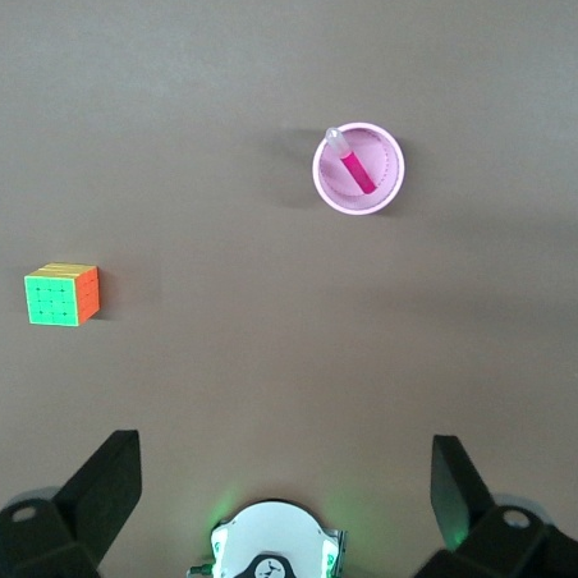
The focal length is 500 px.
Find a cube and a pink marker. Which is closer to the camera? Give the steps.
Cube: at (62, 290), depth ≈ 57.3 cm
Pink marker: at (334, 137), depth ≈ 46.7 cm
Compare the depths: 46.7 < 57.3
Answer: pink marker
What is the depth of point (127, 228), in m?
0.61
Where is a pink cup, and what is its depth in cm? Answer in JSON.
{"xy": [336, 180], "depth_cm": 58.2}
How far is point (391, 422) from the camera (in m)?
0.68
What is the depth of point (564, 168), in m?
0.58
